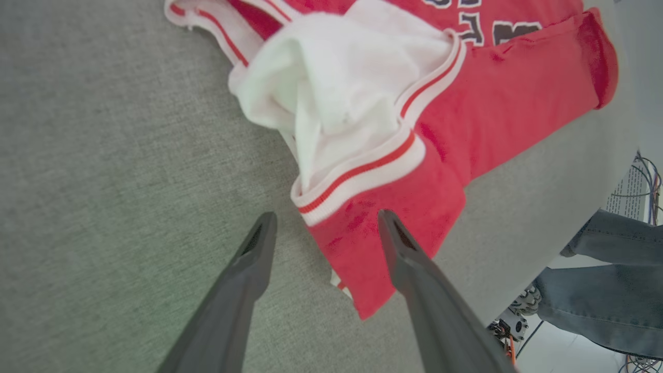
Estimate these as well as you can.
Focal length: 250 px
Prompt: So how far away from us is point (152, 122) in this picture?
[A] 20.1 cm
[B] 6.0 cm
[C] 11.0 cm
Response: C

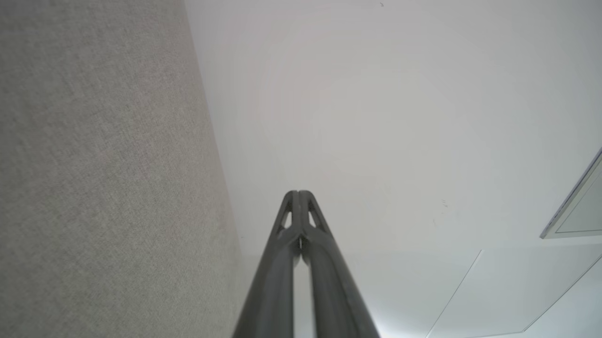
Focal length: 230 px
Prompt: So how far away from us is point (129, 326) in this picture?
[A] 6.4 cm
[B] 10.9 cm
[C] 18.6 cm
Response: C

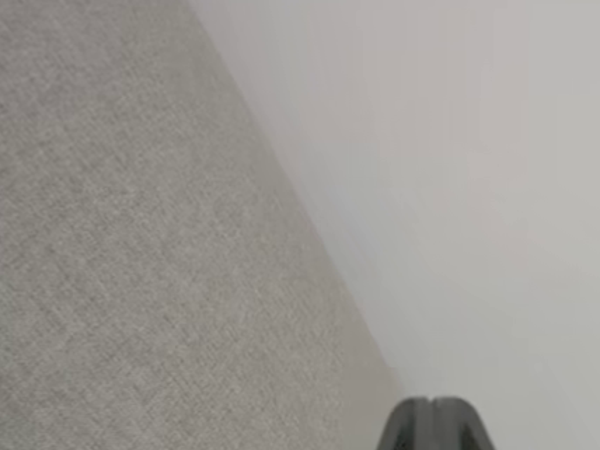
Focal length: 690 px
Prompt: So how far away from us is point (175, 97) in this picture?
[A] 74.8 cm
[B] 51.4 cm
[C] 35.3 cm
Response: C

